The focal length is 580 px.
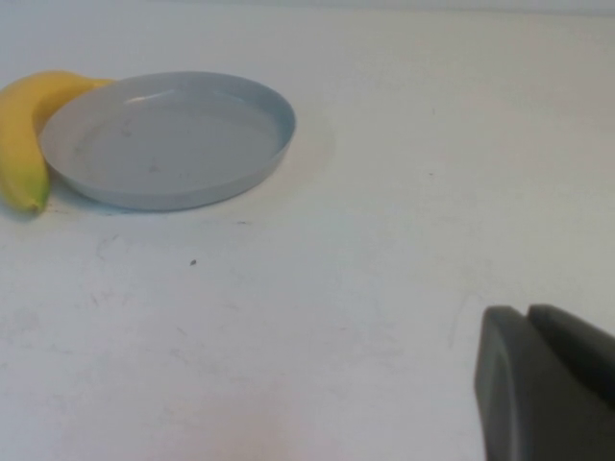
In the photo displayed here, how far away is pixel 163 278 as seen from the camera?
1.101 feet

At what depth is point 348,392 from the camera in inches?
10.86

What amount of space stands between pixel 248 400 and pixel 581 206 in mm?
268

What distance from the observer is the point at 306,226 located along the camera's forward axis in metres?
0.377

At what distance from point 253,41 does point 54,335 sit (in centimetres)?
43.6

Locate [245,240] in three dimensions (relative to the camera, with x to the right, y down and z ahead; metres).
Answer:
(-0.038, -0.002, 0.364)

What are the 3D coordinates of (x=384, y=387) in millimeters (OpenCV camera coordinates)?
(38, 69, 278)

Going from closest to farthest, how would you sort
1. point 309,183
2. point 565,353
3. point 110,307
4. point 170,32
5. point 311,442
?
point 565,353, point 311,442, point 110,307, point 309,183, point 170,32

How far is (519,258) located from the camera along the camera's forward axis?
355 mm

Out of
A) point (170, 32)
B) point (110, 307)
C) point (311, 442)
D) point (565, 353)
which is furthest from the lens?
point (170, 32)

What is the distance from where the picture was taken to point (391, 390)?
0.277 m

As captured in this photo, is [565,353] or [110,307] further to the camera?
[110,307]

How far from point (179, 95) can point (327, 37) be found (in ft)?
0.749

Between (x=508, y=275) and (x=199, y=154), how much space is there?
0.235m

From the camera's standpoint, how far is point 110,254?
0.351 metres

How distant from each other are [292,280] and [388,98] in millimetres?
262

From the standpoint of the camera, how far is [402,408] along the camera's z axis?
26.9 centimetres

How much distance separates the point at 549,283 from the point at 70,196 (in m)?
0.310

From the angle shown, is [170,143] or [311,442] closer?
[311,442]

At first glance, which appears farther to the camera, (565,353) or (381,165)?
(381,165)

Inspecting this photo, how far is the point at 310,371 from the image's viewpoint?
285mm

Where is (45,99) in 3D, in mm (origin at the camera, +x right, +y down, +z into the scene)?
(-199, -110, 451)

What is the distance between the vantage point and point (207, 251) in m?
0.355
